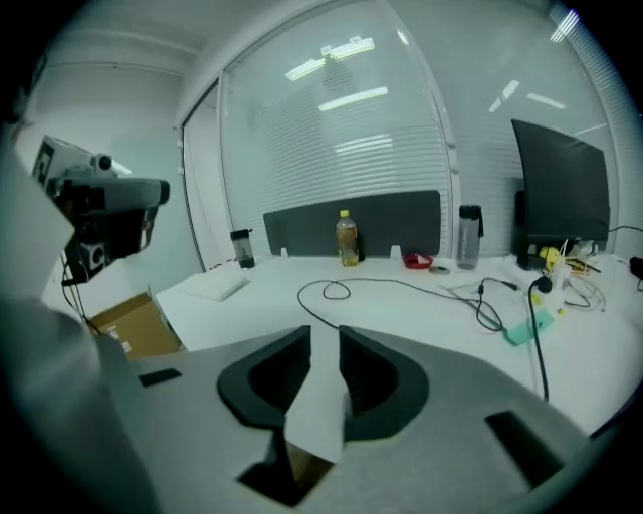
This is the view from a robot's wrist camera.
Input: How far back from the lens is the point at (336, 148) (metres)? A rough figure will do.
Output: 0.56
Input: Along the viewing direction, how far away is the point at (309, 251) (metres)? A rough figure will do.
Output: 0.72
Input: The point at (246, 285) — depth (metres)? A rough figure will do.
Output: 0.52
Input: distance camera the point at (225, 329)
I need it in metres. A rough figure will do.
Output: 0.29
